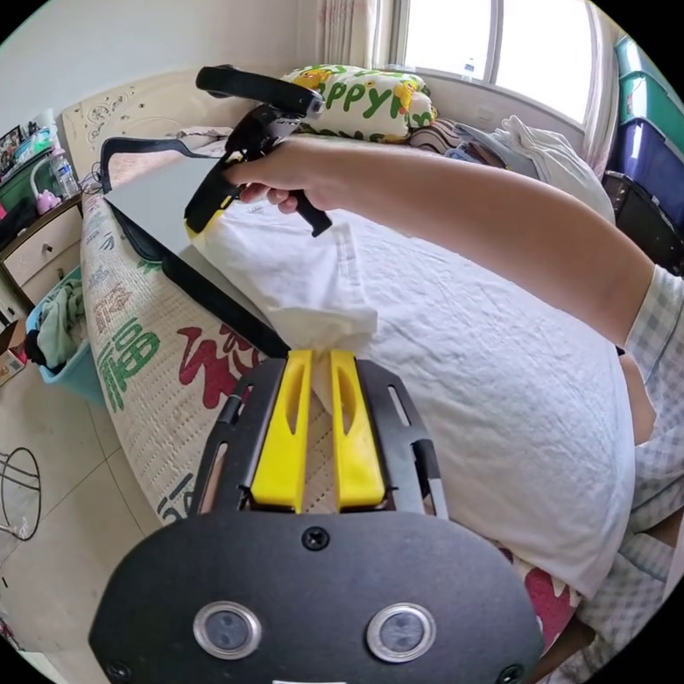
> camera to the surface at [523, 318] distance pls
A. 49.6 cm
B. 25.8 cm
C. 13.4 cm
B
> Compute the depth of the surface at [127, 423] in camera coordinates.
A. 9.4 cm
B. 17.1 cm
B
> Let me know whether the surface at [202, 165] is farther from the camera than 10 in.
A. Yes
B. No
A
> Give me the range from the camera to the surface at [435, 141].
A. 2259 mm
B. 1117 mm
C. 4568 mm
B
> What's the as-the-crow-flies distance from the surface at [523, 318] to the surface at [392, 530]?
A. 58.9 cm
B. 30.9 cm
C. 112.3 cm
B
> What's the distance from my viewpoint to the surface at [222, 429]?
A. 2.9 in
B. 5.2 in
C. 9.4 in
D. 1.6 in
A
